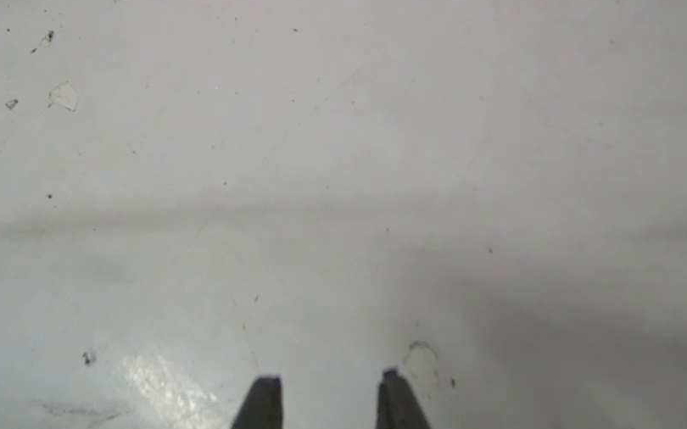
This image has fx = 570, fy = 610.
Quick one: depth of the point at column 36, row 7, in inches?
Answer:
7.7 in
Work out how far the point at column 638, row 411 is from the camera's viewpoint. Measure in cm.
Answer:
12.7 cm
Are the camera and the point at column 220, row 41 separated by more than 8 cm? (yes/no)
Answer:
Yes
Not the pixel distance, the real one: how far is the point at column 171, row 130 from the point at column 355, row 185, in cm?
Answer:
6.1 cm
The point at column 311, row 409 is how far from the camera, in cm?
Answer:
14.7 cm
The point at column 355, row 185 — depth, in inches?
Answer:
5.9 in
